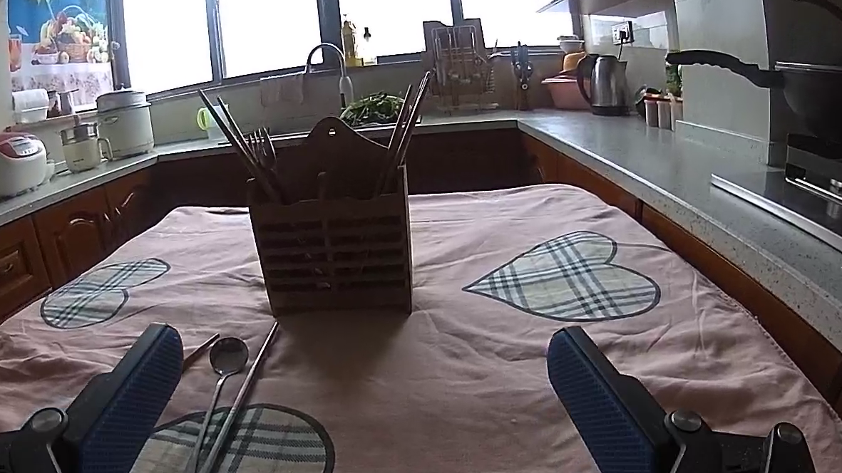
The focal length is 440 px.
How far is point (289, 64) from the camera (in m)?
2.27
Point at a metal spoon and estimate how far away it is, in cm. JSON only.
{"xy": [228, 352], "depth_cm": 34.9}
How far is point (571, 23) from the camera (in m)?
1.97
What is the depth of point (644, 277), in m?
0.37
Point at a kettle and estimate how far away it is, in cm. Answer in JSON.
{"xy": [600, 76], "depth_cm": 138.0}
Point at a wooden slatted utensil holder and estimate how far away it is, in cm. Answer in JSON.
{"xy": [326, 253], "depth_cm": 40.2}
